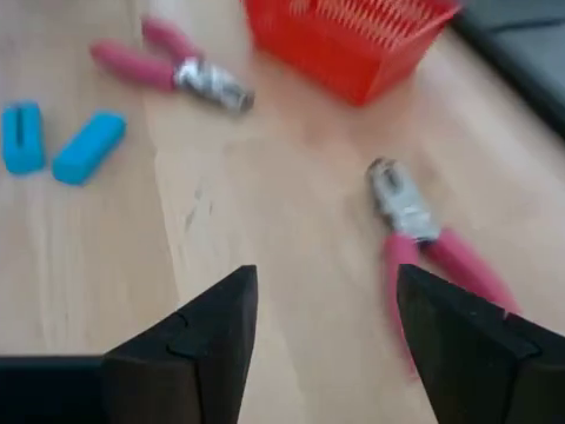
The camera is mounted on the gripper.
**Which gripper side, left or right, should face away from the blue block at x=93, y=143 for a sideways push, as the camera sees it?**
right

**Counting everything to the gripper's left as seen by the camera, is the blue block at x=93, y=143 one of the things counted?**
yes

